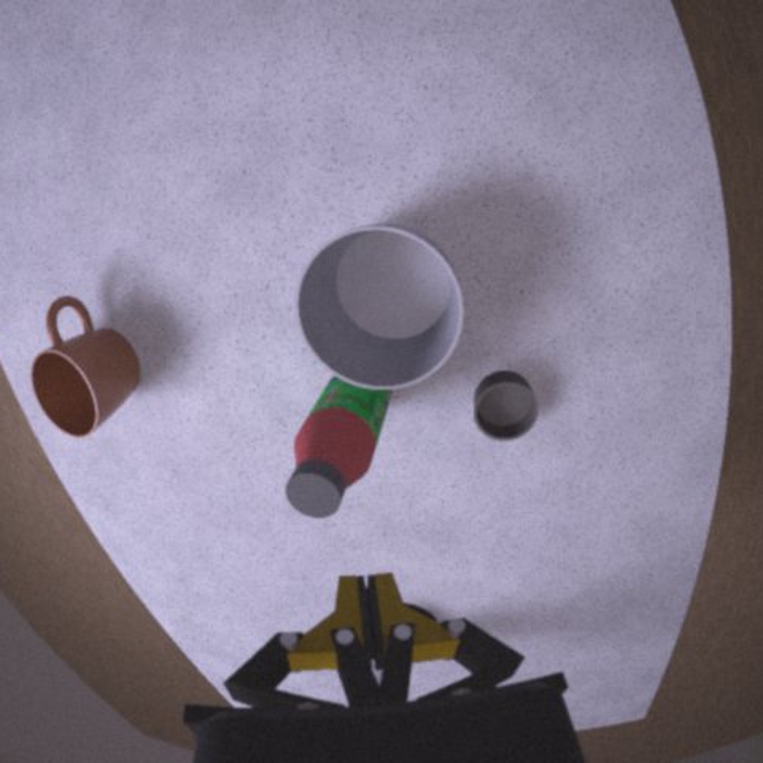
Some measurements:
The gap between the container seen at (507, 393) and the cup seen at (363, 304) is 2.0 in.
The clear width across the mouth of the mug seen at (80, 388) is 3.2 in.
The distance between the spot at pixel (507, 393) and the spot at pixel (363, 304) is 4.9 in.
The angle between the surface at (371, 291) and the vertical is 90 degrees.
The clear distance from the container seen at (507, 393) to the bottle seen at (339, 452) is 2.4 in.
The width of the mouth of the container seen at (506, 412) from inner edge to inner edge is 1.7 in.
